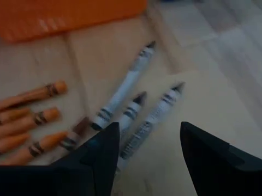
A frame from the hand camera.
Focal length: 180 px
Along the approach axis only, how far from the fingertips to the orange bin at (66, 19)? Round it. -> About 6 cm
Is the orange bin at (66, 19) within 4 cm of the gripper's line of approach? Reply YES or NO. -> NO
